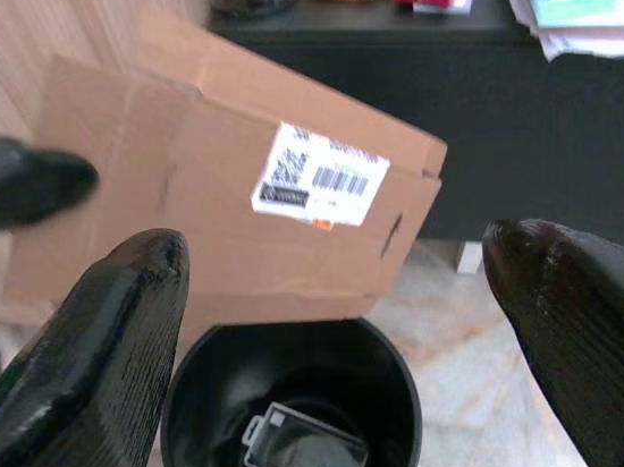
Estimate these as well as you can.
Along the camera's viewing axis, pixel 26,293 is 18.8 centimeters out.
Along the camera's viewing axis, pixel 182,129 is 19.1 centimeters out.
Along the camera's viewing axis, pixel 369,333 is 59.4 centimeters out.
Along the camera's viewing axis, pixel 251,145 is 21.7 centimeters out.
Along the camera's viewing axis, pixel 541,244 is 8.2 centimeters out.
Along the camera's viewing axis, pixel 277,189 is 24.2 centimeters out.
